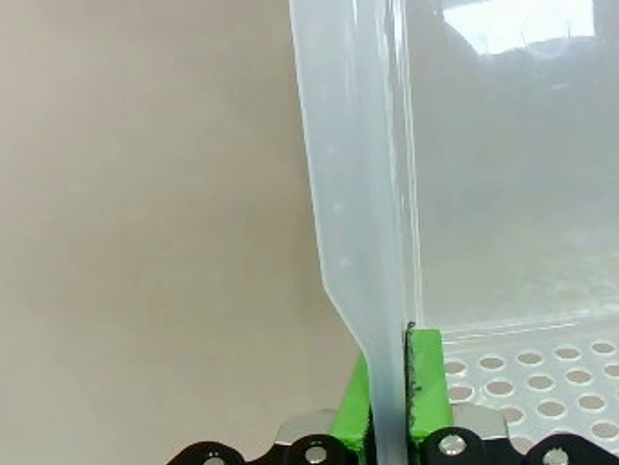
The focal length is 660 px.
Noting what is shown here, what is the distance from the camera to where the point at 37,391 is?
29.7 cm

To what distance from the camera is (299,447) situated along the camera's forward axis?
102 millimetres

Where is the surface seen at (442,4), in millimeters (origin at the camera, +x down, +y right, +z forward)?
(-63, 36, 170)

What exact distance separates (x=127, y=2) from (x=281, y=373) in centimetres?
15.4

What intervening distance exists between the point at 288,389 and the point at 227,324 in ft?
0.126

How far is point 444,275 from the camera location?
0.683 feet

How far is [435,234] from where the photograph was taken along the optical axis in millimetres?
203

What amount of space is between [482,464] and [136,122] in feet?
0.567

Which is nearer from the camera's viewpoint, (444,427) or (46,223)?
(444,427)

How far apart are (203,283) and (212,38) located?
93 mm

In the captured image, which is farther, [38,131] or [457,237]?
[38,131]

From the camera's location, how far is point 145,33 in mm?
210

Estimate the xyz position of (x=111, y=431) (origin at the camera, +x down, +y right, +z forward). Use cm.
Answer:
(9.7, -9.6, 29.9)

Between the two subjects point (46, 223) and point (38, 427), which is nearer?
point (46, 223)

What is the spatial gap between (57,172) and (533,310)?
0.181 meters

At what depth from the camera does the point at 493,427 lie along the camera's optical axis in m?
0.105

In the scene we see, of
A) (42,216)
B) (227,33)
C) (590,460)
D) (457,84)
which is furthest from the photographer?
(42,216)

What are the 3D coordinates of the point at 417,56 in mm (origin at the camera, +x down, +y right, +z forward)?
(-49, 30, 178)

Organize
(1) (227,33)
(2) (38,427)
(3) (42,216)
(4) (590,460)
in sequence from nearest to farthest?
1. (4) (590,460)
2. (1) (227,33)
3. (3) (42,216)
4. (2) (38,427)

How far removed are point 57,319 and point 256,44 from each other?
0.152m

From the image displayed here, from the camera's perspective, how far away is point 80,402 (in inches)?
11.57

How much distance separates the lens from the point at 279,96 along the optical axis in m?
0.213

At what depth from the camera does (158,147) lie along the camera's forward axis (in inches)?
8.99
